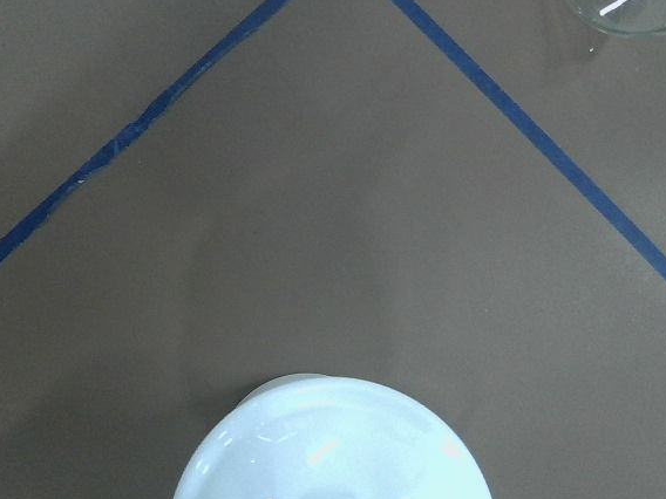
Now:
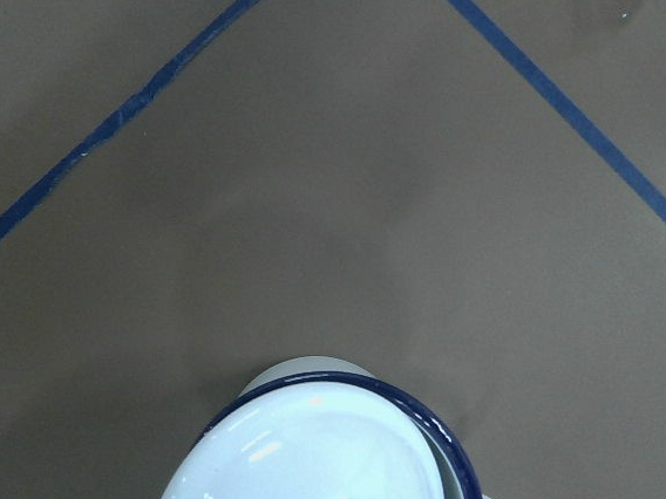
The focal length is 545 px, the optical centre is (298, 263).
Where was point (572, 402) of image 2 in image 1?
[547, 414]
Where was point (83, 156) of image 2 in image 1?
[80, 183]
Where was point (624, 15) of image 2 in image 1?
[591, 50]
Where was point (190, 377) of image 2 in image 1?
[184, 395]
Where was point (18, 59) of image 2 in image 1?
[16, 89]
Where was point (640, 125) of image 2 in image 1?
[607, 153]
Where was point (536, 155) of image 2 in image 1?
[510, 180]
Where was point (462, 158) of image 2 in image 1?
[441, 184]
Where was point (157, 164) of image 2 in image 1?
[152, 190]
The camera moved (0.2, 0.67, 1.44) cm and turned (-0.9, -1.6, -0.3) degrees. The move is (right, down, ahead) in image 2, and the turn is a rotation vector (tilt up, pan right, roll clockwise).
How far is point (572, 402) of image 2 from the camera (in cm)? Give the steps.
In image 1: (547, 414)
Lens distortion: small
With the camera's turn undone = (547, 414) rotated by (0.9, 1.6, 0.3) degrees = (564, 408)
Disparity in x = 564 − 572 = -8 px, too small to triangulate
Depth ≈ 28.6 cm
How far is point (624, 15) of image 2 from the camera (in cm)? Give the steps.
In image 1: (591, 50)
Lens distortion: small
With the camera's turn undone = (591, 50) rotated by (0.9, 1.6, 0.3) degrees = (614, 38)
Disparity in y = 38 − 15 = 23 px
Pixels from centre = 38 − 263 = -225 px
Depth = (focal length × move down − pixels from centre × move ahead) ÷ disparity = (545 × 0.67 − (-225) × 1.44) ÷ 23 = (365.15 − (-324)) ÷ 23 = 689.15 ÷ 23 = 30.0 cm
